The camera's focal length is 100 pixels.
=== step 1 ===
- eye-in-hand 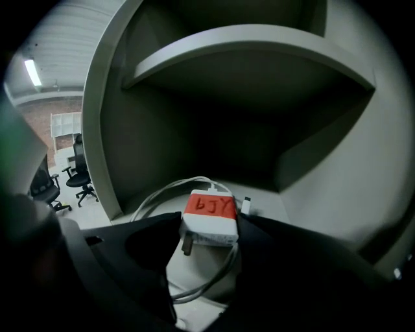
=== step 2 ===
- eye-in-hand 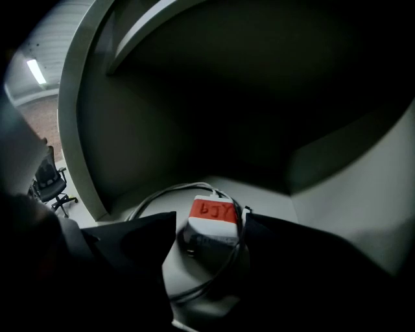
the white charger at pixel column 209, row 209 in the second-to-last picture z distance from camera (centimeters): 9.6
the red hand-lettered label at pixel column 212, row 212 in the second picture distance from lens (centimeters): 9.2
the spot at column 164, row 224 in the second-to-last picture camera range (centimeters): 6.2
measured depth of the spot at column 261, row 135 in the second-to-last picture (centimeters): 35.0
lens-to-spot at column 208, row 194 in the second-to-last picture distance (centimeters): 11.2
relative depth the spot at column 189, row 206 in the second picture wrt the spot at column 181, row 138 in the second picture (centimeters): -8.9
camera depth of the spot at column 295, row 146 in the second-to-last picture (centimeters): 17.5
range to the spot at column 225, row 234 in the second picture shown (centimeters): 7.5
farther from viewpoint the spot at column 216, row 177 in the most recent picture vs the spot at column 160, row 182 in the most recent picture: spot at column 216, row 177 in the most recent picture
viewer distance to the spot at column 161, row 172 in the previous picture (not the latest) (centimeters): 20.2
